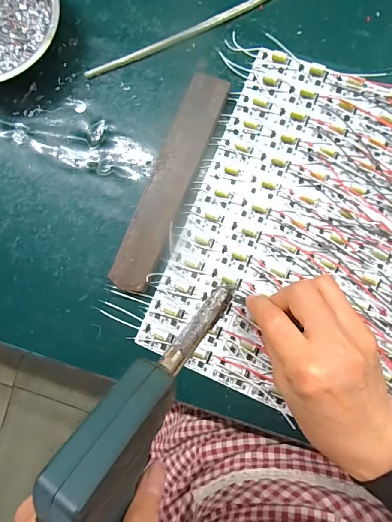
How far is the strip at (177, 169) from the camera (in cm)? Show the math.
Opposite edges: (214, 76), (124, 291)
Actual span ≈ 20.6 cm
Apparent span = √((214 - 124)² + (291 - 76)²) = 233 px
Focal length ≈ 350 px
Depth = focal length × actual span / apparent span = 350 × 20.6 / 233 = 30.9 cm
